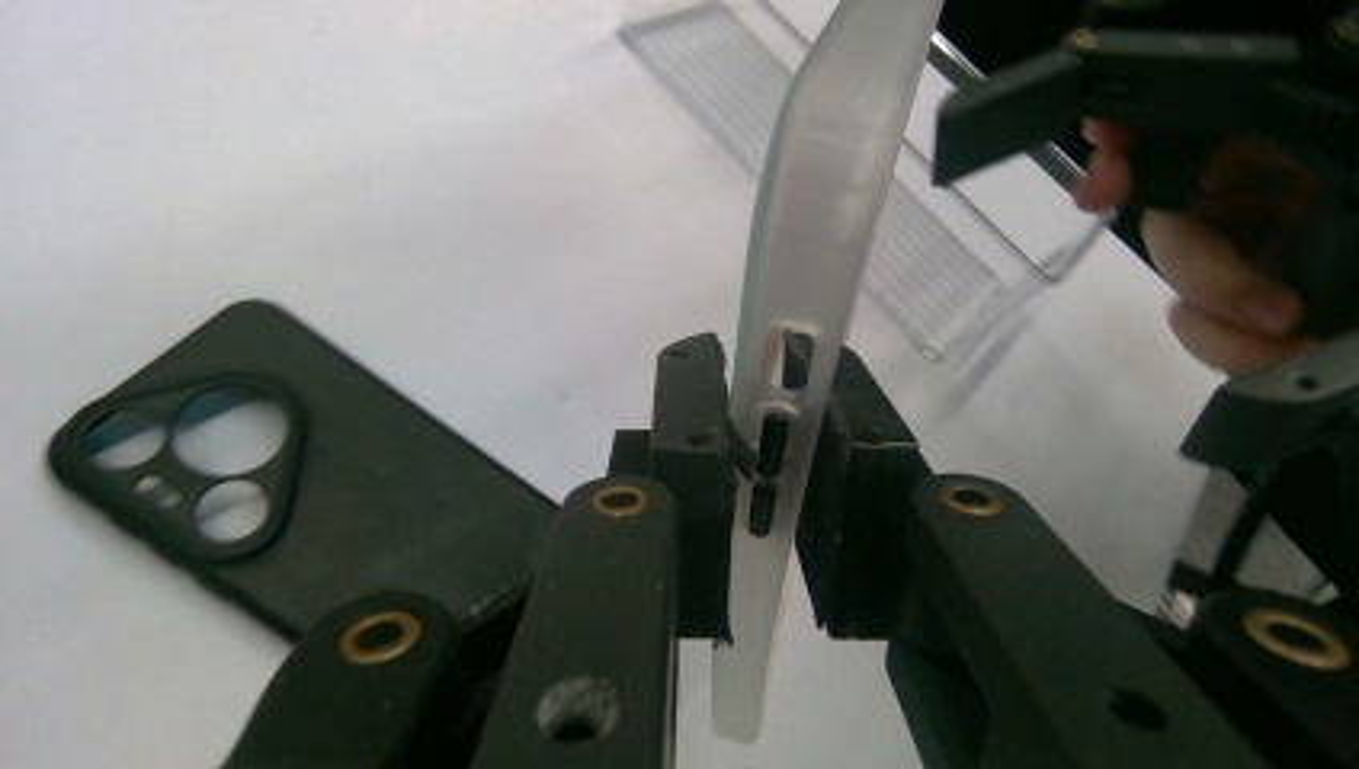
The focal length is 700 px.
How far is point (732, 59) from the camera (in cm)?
40.4
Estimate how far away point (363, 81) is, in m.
0.299
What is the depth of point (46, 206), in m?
0.225
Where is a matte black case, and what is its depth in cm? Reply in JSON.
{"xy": [402, 514], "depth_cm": 21.2}
